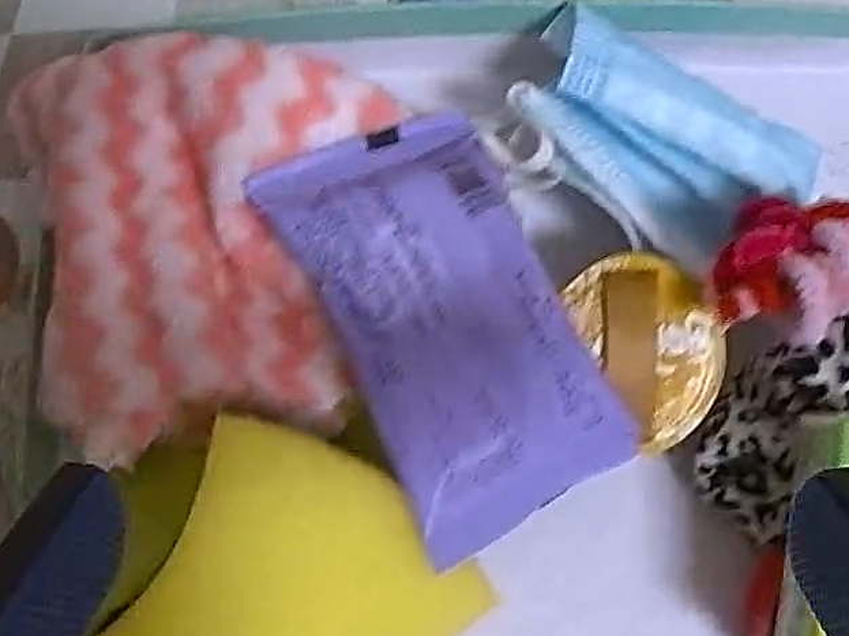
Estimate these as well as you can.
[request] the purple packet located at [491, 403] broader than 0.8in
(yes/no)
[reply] yes
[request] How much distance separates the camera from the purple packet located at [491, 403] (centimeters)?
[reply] Its depth is about 18.4cm.
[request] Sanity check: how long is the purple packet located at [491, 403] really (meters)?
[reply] It's 0.099m long.
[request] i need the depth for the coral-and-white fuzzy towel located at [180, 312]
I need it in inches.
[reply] That's 7.4in.
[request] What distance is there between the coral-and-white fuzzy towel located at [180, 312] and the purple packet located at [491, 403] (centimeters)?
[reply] It's about 7.5cm.
